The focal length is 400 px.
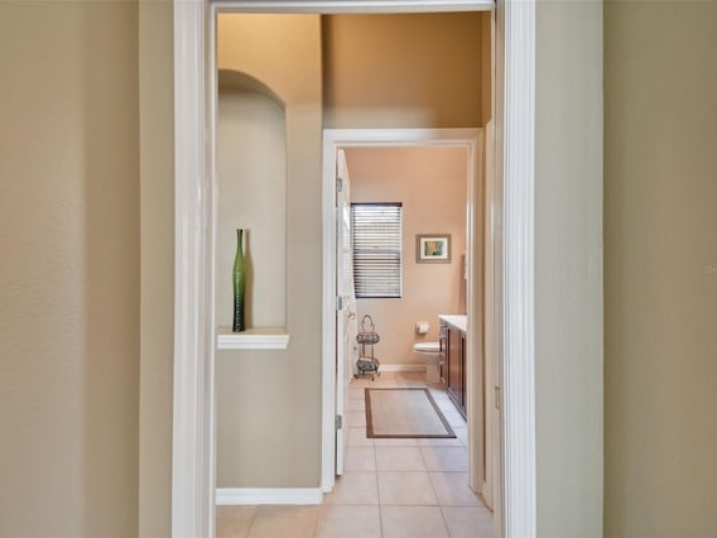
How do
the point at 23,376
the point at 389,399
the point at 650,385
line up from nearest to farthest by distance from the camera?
1. the point at 23,376
2. the point at 650,385
3. the point at 389,399

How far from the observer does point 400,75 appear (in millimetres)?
2449

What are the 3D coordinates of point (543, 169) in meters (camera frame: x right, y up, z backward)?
(0.49, 0.26, -1.07)

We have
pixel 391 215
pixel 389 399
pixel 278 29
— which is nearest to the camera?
pixel 278 29

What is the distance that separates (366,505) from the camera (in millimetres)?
2299

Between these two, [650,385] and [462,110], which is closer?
[650,385]

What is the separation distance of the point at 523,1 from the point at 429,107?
1422 mm

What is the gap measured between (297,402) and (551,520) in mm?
1509

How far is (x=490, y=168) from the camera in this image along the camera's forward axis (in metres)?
2.12

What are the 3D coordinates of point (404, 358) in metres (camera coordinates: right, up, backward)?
(0.63, -1.22, -5.48)

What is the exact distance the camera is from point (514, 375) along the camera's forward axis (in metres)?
1.06

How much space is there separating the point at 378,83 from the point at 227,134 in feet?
3.27

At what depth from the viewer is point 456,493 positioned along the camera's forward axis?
8.07ft

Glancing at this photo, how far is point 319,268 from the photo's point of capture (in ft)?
7.57

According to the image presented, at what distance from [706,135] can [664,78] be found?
184 mm

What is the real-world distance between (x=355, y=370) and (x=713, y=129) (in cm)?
469

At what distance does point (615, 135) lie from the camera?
1.03 metres

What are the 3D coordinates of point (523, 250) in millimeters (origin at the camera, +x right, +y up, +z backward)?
(430, 48, -1057)

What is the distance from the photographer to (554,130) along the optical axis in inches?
42.3

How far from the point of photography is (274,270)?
2.56m

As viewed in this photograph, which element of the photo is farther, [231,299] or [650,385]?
[231,299]

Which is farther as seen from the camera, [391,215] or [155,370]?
[391,215]

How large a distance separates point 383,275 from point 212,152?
4.44 meters
